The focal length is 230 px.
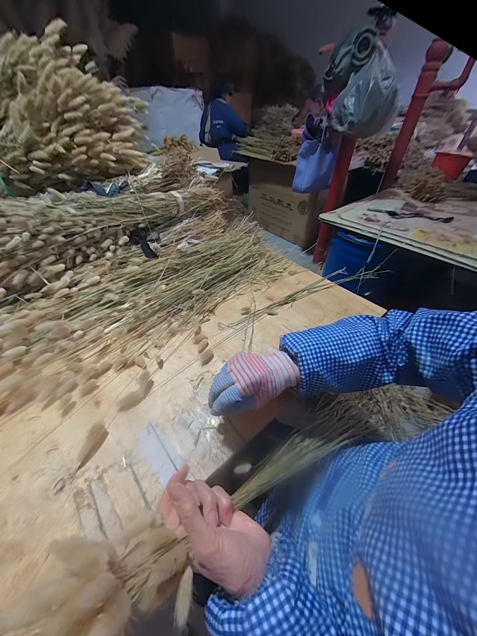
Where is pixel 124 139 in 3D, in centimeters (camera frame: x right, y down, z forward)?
(-34.9, -54.8, 71.7)

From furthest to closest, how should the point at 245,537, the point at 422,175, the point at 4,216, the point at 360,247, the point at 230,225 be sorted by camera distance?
1. the point at 422,175
2. the point at 360,247
3. the point at 230,225
4. the point at 4,216
5. the point at 245,537

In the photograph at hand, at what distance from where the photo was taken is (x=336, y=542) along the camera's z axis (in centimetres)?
27.1

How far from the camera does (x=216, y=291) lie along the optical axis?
61.2 cm

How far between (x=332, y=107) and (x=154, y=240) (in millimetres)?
1169

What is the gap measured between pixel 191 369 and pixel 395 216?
125.1cm

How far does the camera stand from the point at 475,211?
1.213 meters

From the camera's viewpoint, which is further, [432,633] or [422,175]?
[422,175]

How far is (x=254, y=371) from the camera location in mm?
321

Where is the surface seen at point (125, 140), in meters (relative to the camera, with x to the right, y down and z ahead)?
(-0.346, -0.546, 0.718)

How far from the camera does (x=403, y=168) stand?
1805mm

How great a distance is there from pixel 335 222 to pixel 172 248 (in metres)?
0.820

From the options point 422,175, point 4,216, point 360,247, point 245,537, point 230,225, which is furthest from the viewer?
point 422,175

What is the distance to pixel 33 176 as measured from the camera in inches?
26.32

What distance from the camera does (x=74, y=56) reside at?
72.6 centimetres

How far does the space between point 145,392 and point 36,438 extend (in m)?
0.168

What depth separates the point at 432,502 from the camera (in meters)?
0.180

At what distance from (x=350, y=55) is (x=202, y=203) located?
36.19 inches

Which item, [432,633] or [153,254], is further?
[153,254]

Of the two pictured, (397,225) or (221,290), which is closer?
(221,290)

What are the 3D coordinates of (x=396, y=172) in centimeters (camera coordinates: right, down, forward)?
(126.1, -116.8, 187.3)

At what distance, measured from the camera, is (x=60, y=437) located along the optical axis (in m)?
0.365

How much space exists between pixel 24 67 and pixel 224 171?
3.218ft
